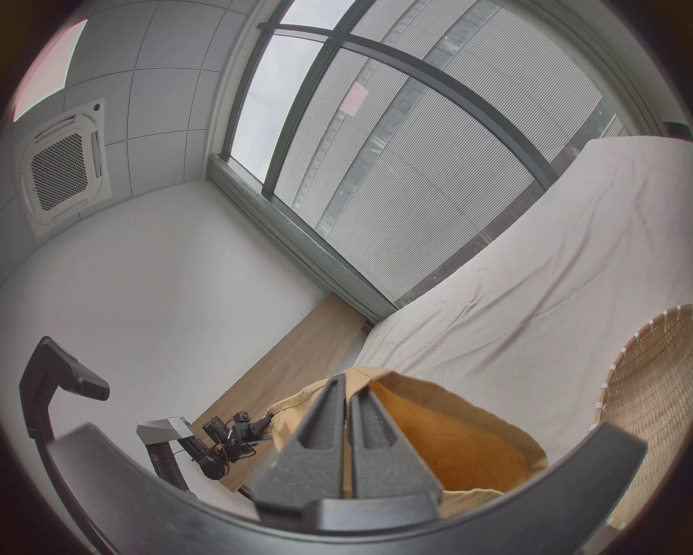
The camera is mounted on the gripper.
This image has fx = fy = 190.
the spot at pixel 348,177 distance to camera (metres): 1.25
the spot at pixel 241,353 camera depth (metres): 1.02
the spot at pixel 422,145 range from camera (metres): 0.93
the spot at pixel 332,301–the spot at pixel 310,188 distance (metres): 0.96
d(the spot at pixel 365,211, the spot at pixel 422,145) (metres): 0.58
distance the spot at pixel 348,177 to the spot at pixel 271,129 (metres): 0.96
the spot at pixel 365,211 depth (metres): 1.31
